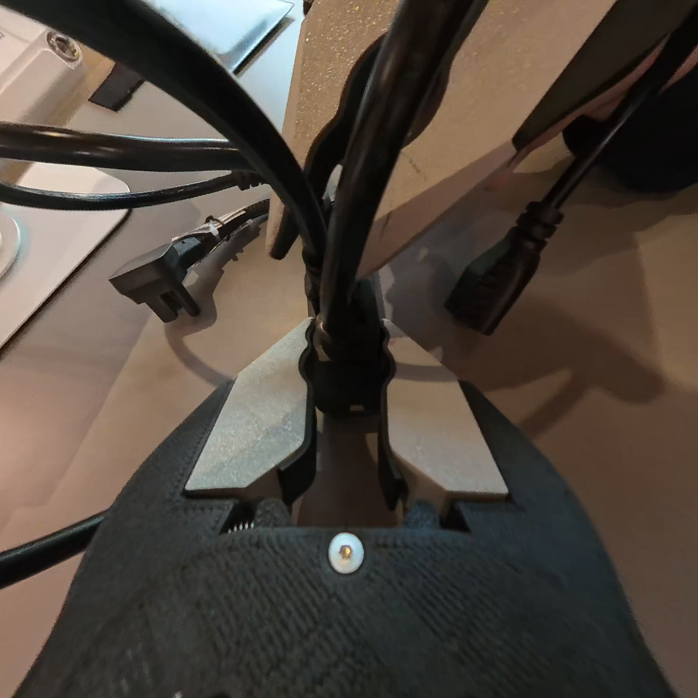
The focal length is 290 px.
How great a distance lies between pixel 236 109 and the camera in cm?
5.4

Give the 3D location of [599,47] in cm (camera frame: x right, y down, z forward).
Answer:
(5.7, -6.9, 6.7)

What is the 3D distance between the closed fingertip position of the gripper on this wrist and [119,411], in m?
0.153

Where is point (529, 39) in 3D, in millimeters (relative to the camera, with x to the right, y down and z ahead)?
(43, -73, 69)

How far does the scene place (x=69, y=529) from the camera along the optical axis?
0.284 feet

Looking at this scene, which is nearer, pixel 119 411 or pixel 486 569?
pixel 486 569

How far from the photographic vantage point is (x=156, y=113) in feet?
0.886

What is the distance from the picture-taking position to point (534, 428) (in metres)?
0.154

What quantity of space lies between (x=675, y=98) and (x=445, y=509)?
10.39 inches

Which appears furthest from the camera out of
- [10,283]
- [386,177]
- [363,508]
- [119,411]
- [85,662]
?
[10,283]

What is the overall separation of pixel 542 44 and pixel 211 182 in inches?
7.63

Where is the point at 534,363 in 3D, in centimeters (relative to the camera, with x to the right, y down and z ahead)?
(10.5, 0.8, 16.6)

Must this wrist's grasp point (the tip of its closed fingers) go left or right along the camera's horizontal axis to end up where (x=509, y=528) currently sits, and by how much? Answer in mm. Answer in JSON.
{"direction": "right", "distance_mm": 32}

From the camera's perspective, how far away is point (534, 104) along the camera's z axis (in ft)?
0.233

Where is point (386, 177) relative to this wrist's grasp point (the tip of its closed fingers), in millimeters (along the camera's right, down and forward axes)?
(8, -20, -94)

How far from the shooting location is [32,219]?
0.235 meters

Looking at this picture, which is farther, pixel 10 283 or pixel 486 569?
pixel 10 283

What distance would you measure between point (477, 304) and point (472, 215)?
0.083m

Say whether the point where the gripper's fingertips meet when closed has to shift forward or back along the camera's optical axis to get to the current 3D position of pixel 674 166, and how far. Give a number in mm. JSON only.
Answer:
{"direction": "forward", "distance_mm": 35}

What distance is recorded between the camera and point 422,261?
0.195 meters

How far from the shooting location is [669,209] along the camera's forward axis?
0.189 m

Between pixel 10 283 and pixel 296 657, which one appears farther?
pixel 10 283

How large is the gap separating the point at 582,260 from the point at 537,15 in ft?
0.510

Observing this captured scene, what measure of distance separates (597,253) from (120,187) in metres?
0.354

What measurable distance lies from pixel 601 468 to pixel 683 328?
0.095 meters

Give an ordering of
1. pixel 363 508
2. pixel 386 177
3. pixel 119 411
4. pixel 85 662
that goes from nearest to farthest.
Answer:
pixel 85 662 → pixel 386 177 → pixel 363 508 → pixel 119 411

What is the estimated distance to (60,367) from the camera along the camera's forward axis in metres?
0.193
